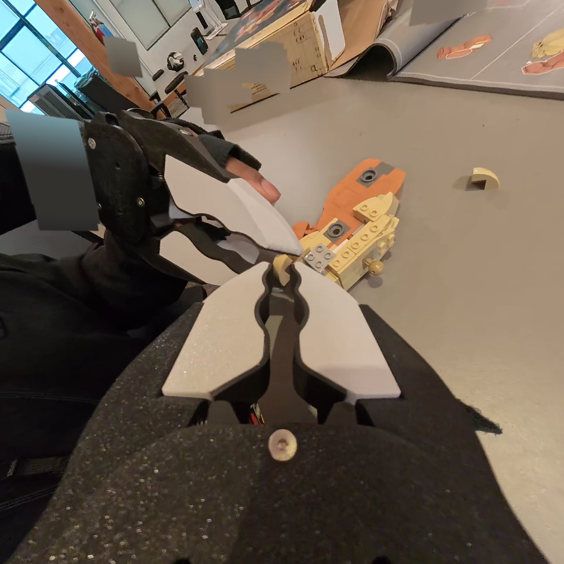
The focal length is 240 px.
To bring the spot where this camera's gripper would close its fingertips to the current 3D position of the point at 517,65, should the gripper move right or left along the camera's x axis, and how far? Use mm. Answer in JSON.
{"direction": "right", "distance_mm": 204}

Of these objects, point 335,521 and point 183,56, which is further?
point 183,56

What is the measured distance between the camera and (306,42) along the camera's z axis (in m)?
0.350

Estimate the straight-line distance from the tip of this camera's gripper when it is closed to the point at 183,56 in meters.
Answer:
2.641

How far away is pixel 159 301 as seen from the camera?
330 millimetres

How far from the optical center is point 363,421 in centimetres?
6.1

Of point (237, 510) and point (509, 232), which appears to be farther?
point (509, 232)

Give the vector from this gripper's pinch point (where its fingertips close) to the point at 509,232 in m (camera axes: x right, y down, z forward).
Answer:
(0.145, -0.022, 0.006)

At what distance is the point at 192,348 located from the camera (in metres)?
0.075

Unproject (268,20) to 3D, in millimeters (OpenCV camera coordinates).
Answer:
(-23, -439, 397)

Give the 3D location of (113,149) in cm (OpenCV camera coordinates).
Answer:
(-9.9, -7.9, 14.0)

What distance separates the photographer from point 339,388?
0.065 m

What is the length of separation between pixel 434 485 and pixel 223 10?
4947mm

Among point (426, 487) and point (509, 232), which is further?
point (509, 232)

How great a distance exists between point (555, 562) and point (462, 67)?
1.177 ft

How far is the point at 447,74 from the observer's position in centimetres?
23.9

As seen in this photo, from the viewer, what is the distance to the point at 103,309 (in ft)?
1.033

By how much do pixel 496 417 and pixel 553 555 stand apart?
46 mm

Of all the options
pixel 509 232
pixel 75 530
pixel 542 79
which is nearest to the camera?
pixel 75 530

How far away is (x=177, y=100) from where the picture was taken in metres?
2.402

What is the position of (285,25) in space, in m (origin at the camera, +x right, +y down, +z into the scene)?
(0.004, -0.372, 0.344)

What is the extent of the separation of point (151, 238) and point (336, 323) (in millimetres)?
145

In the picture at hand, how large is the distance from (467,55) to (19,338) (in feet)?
1.639

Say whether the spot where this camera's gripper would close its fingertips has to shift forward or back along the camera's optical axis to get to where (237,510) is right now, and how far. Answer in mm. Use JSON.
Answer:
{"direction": "back", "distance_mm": 103}

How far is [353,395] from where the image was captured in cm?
6.3

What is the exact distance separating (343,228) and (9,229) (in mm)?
187

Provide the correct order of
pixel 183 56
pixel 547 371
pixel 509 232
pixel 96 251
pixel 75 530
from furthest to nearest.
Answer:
pixel 183 56 > pixel 96 251 > pixel 509 232 > pixel 547 371 > pixel 75 530
